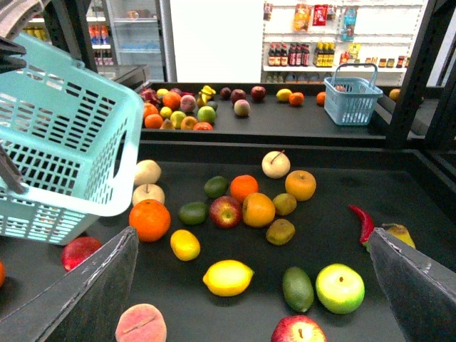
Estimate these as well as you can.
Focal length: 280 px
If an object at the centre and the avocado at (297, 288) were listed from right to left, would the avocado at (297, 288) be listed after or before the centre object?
Before.
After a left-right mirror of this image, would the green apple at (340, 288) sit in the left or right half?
Left.
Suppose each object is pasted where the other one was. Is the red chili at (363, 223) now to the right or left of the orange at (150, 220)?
Left.
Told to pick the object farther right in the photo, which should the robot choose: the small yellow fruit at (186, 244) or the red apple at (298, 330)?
The red apple.
